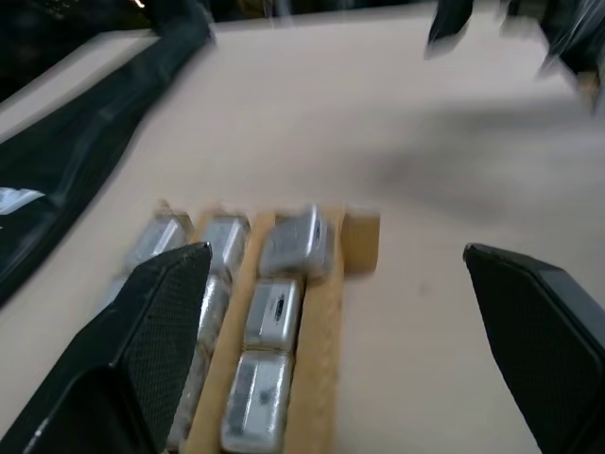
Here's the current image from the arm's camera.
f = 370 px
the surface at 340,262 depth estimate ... 0.238 m
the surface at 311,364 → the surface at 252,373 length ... 0.029 m
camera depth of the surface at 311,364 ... 0.182 m
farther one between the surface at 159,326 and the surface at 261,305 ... the surface at 261,305
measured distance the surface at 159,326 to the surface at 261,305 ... 0.136 m
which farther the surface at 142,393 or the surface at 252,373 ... the surface at 252,373
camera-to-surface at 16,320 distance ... 0.272 m
